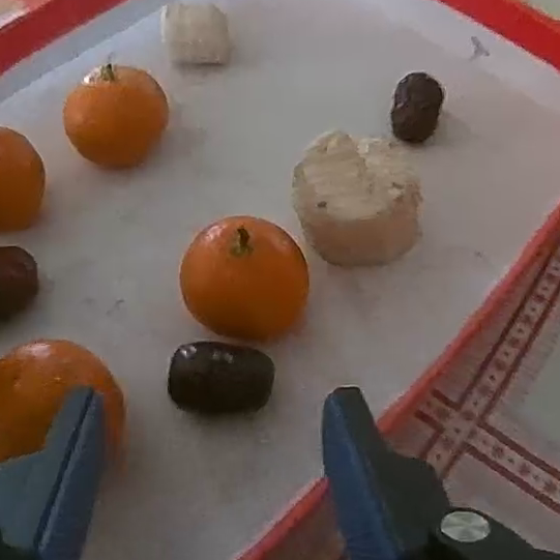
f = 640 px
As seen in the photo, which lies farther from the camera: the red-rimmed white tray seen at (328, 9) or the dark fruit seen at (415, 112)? I'd go with the red-rimmed white tray.
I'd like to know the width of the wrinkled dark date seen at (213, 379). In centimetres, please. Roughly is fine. It's about 2 centimetres across.
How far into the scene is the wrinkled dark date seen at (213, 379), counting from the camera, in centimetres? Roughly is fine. Approximately 15 centimetres.
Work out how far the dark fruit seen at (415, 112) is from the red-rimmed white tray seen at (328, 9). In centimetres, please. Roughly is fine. Roughly 9 centimetres.
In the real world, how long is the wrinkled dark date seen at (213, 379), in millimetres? Looks like 26 millimetres.
